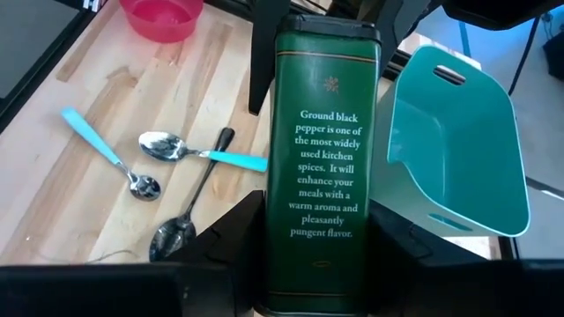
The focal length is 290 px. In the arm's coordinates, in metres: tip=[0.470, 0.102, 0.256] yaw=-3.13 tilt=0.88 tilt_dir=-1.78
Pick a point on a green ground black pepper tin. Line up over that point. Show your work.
Green ground black pepper tin: at (324, 158)
Going straight down, the gripper lands at: (308, 205)
Offset right in the picture: about -0.009 m (measured parallel to the ground, though from here the point appears right of the landing spot)
Offset up in the picture: about 0.000 m
Picture right, in the arm's axes = (cos(yaw), sin(yaw)) = (cos(-3.13), sin(-3.13)) = (-1.000, -0.012)
Picture up, in the arm's axes = (-sin(yaw), cos(yaw)) = (0.012, -1.000)
Move = offset right * picture right + offset up * picture up = -0.009 * (-1.000, -0.012) + 0.000 * (0.012, -1.000) = (0.009, 0.000) m
Target = tip + move = (0.470, 0.102) + (0.009, 0.000) = (0.479, 0.102) m
Length of the move = sqrt(0.009^2 + 0.000^2) = 0.009 m
Already lined up (within 0.02 m)? 0.009 < 0.02, so yes
